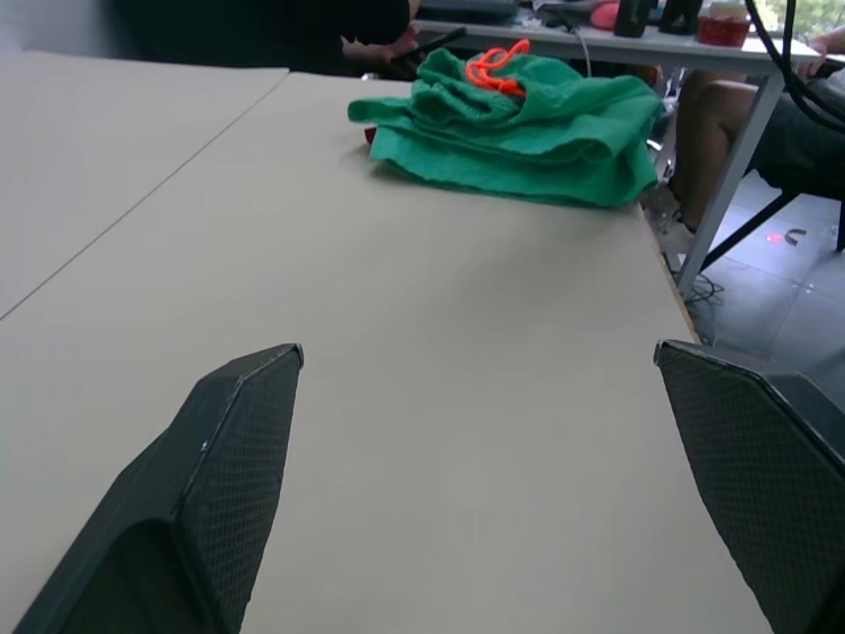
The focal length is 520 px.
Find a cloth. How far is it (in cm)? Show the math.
Pixel: (564, 144)
Edges: (353, 102), (645, 143)
Apparent span = √((645 - 353)² + (143 - 102)²) = 295 px
Physical span ≈ 25.3 cm
Distance = focal length · physical span / apparent span = 520 · 25.3 / 295 = 44.6 cm
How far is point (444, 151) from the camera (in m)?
0.447
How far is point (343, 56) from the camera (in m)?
0.938
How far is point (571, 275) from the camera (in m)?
0.335
